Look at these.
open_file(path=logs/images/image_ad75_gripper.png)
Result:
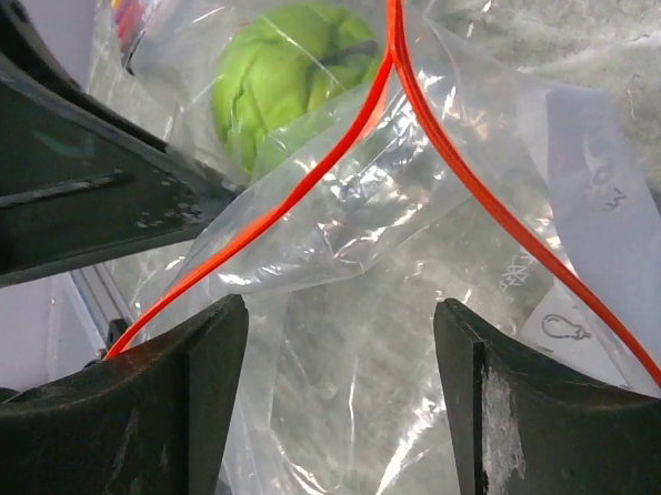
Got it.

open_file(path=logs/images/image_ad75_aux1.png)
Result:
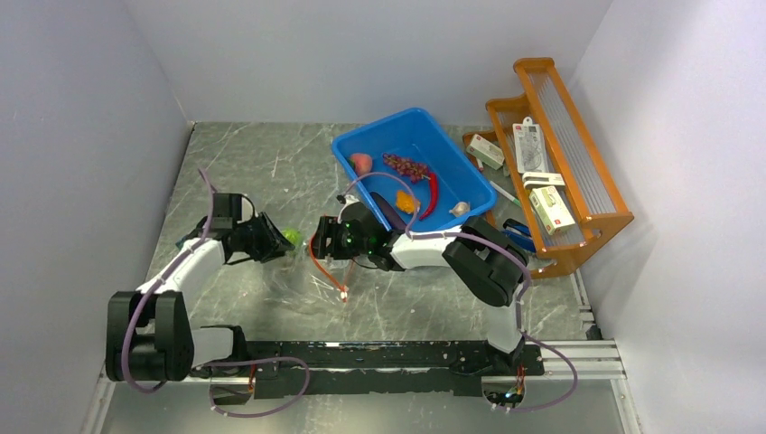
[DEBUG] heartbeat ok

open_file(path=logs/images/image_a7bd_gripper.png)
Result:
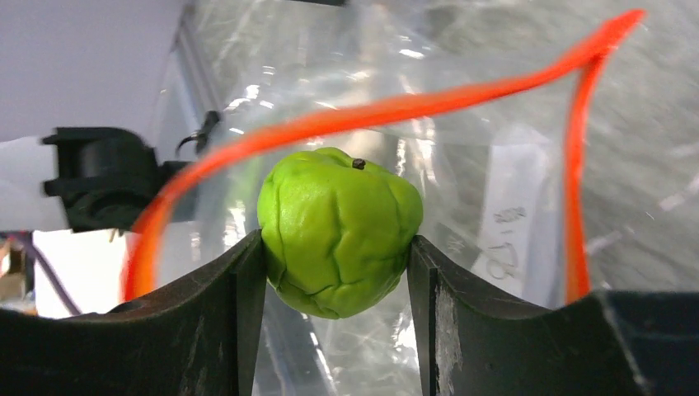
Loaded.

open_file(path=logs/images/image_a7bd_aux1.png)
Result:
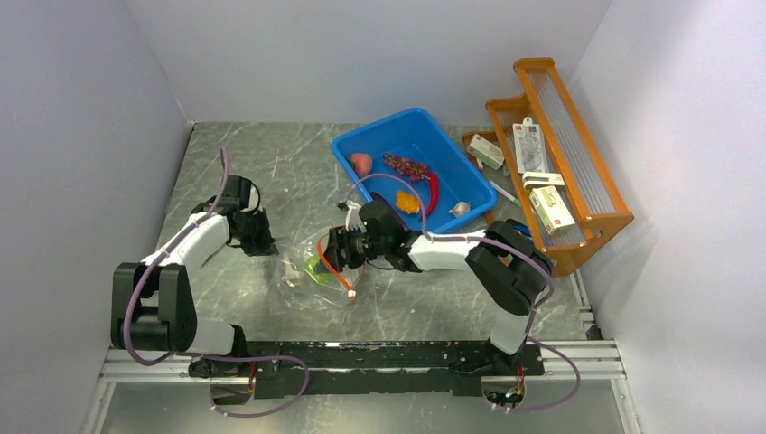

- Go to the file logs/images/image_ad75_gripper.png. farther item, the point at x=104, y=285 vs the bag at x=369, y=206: point at x=104, y=285
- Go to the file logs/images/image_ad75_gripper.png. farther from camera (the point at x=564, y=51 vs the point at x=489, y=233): point at x=489, y=233
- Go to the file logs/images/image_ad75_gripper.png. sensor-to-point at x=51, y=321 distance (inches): 24.1
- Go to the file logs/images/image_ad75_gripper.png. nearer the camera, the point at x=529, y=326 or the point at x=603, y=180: point at x=603, y=180
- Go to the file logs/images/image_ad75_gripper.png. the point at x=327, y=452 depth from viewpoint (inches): 9.4
